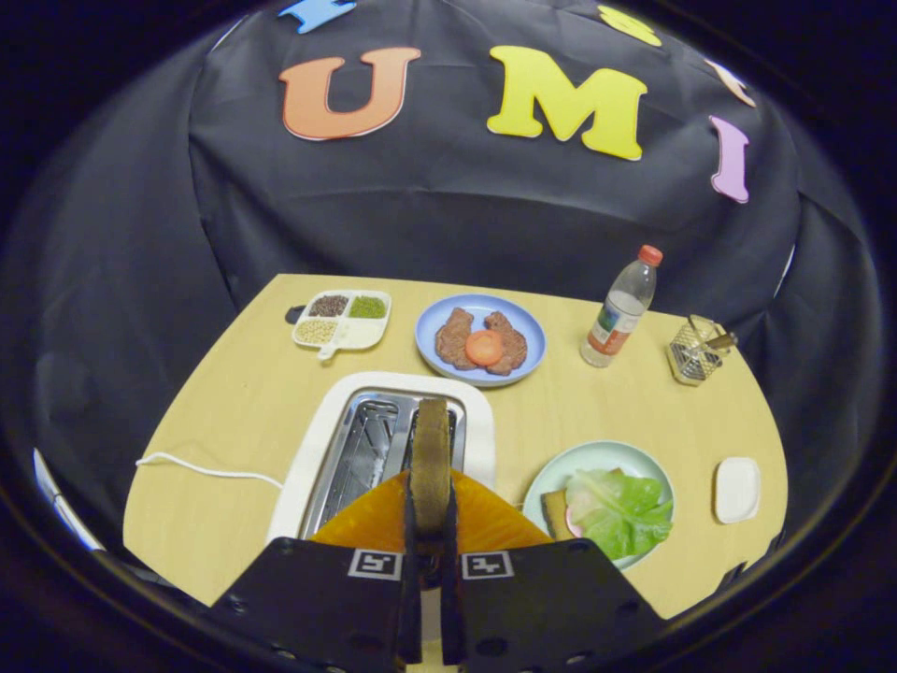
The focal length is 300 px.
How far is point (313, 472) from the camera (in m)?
0.155
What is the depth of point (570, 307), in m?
0.583
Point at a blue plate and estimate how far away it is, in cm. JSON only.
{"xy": [479, 305], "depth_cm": 53.0}
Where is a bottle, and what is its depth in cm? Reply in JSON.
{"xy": [629, 297], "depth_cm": 35.2}
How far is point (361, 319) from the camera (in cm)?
47.5
